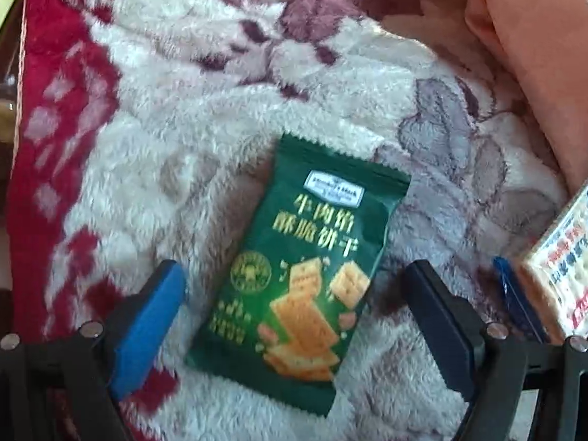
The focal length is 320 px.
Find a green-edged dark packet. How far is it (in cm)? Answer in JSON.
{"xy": [278, 327], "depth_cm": 9.7}
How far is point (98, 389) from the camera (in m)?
0.048
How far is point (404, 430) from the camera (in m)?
0.089
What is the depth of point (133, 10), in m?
0.159
